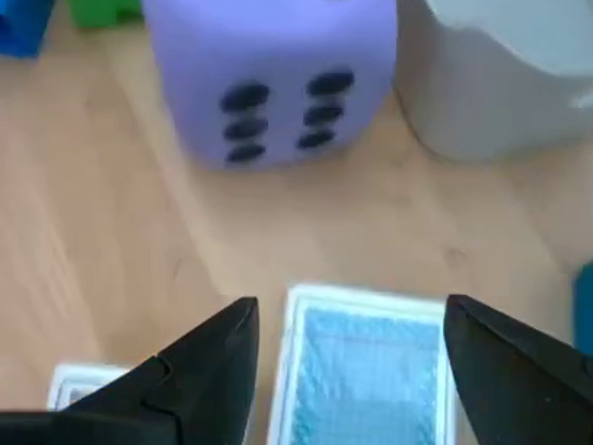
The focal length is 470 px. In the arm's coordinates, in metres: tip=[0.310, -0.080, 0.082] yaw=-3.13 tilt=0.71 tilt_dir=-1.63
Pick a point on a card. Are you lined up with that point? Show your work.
Card: at (364, 391)
Where the gripper would land if it went straight down: (321, 346)
Gap right in the picture ≈ 0.016 m
Gap up in the picture ≈ -0.016 m
Picture right, in the arm's axes = (cos(yaw), sin(yaw)) = (cos(-3.13), sin(-3.13)) = (-1.000, -0.012)
Picture up, in the arm's axes = (-sin(yaw), cos(yaw)) = (0.012, -1.000)
Move = gap right × picture right + gap up × picture up = 0.016 × (-1.000, -0.012) + (-0.016) × (0.012, -1.000) = (-0.016, 0.016) m
Goal = tip + move = (0.310, -0.080) + (-0.016, 0.016) = (0.294, -0.064) m
Distance to move = √((-0.016)² + 0.016²) = 0.023 m
Lined up (within 0.02 m)? 0.023 ≥ 0.02, so no
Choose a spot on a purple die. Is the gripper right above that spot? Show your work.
Purple die: at (271, 48)
Where the gripper would land if it went straight down: (321, 346)
Gap right in the picture ≈ -0.020 m
Gap up in the picture ≈ 0.077 m
Picture right, in the arm's axes = (cos(yaw), sin(yaw)) = (cos(-3.13), sin(-3.13)) = (-1.000, -0.012)
Picture up, in the arm's axes = (-sin(yaw), cos(yaw)) = (0.012, -1.000)
Move = gap right × picture right + gap up × picture up = -0.020 × (-1.000, -0.012) + 0.077 × (0.012, -1.000) = (0.021, -0.077) m
Goal = tip + move = (0.310, -0.080) + (0.021, -0.077) = (0.331, -0.157) m
Distance to move = √(0.021² + (-0.077)²) = 0.080 m
Lined up (within 0.02 m)? 0.080 ≥ 0.02, so no
